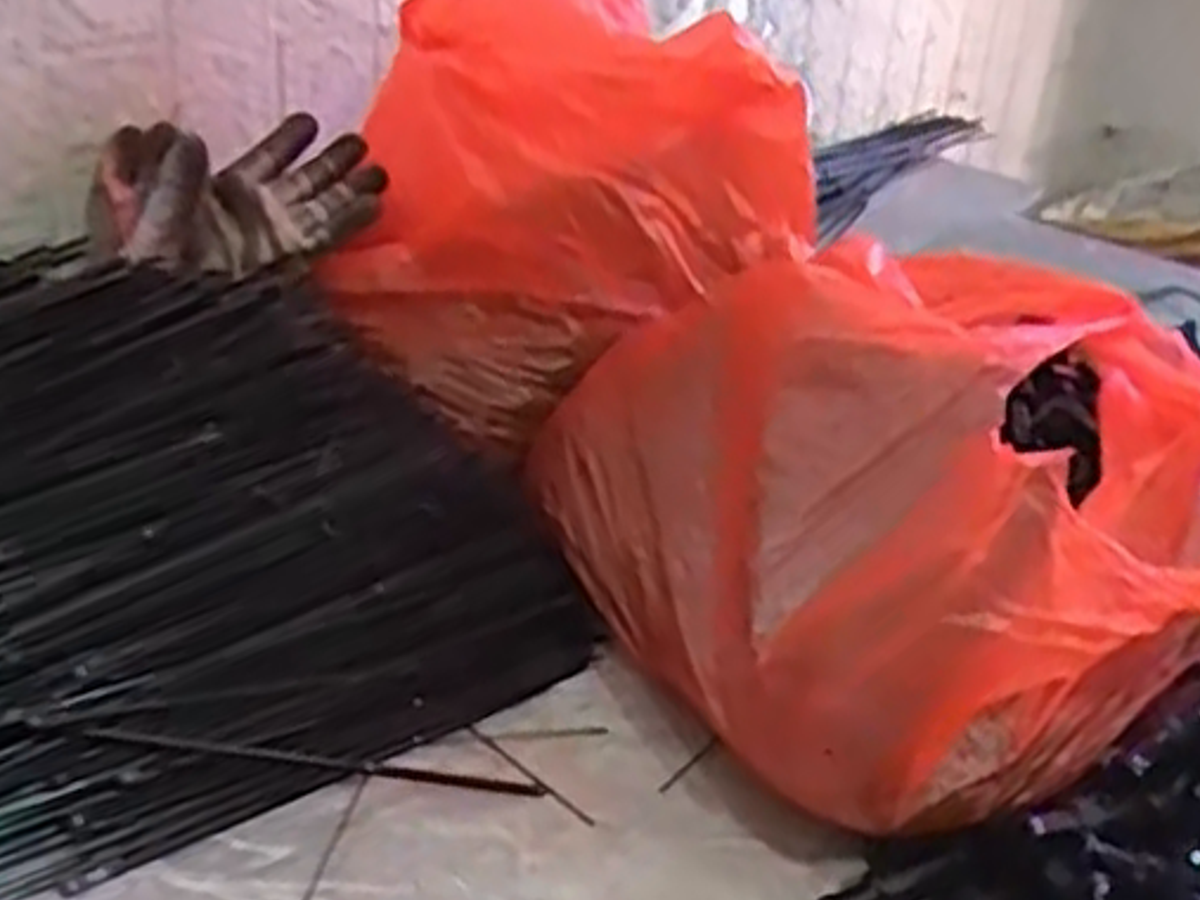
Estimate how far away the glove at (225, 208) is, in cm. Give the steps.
Opposite edges: (86, 205), (387, 184)
True span ≈ 16.4 cm
Span in the image = √((387 - 86)² + (205 - 184)²) = 302 px
Focal length ≈ 1400 px
Distance = focal length · true span / span in the image = 1400 · 16.4 / 302 = 76.0 cm
